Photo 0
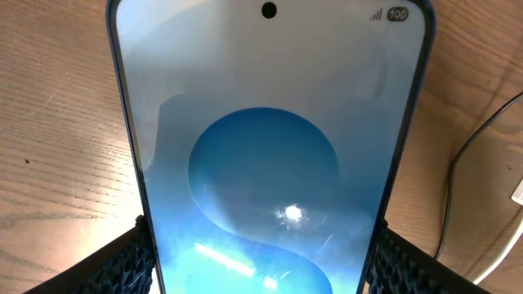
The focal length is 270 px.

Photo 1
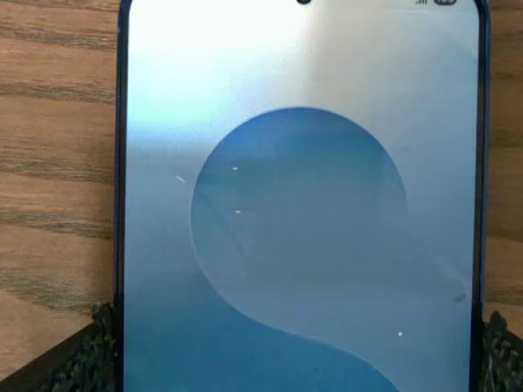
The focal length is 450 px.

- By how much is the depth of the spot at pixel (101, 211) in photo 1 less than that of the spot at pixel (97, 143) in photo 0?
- 11.6 centimeters
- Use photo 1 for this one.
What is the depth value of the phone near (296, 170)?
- 8.9 centimeters
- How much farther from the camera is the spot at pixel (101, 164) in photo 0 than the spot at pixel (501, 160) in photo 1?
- 12.4 centimeters
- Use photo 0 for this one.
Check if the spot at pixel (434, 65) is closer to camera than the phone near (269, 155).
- no
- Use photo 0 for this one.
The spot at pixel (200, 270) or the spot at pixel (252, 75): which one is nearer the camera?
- the spot at pixel (252, 75)
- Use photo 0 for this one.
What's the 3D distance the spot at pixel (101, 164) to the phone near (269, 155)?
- 20.1 centimeters
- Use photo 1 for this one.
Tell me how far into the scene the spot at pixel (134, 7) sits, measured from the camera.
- 9.2 centimeters
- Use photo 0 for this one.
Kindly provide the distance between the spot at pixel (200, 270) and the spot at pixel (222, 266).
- 0.8 centimeters
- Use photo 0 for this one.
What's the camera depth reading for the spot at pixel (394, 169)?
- 7.8 centimeters
